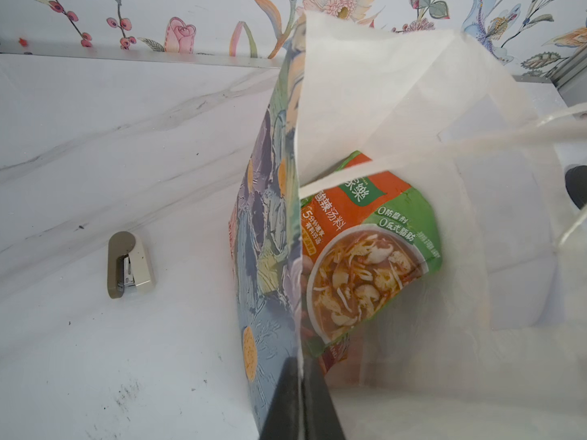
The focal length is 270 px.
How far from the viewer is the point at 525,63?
0.659 metres

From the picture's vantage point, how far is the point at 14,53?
0.417 metres

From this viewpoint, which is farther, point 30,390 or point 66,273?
point 66,273

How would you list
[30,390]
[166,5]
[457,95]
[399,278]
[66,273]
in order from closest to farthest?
[457,95], [399,278], [30,390], [66,273], [166,5]

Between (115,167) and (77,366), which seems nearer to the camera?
(77,366)

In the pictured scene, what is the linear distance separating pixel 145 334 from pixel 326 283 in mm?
212

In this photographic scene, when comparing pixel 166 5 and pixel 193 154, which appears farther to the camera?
pixel 166 5

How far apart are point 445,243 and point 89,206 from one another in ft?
1.285

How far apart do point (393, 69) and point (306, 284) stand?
163mm

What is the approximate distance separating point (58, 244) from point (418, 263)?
1.256 ft

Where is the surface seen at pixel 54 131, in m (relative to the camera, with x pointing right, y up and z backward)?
(-0.314, 0.109, -0.367)

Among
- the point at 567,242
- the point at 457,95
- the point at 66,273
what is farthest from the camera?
the point at 66,273

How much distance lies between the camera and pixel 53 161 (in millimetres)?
352

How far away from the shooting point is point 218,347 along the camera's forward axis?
309mm

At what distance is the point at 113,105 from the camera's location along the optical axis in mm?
399

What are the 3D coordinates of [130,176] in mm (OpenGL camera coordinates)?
(-213, 54, -364)

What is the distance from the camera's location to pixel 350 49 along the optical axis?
0.131 meters

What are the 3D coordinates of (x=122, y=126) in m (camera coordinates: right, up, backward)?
(-0.239, 0.123, -0.388)

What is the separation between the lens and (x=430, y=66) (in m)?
0.164

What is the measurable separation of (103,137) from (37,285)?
0.188 m

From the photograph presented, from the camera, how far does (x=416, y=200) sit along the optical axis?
22.2 centimetres

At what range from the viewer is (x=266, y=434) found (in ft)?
0.208

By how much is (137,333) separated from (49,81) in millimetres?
358
